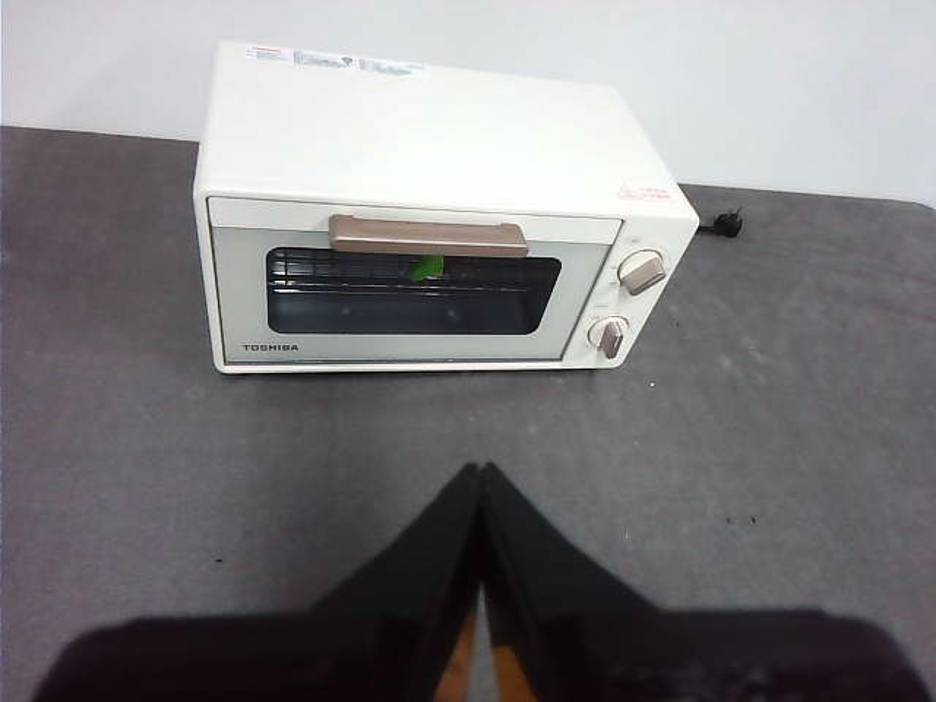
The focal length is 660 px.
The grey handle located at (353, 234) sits 33.3 centimetres from the gripper's fingertips.
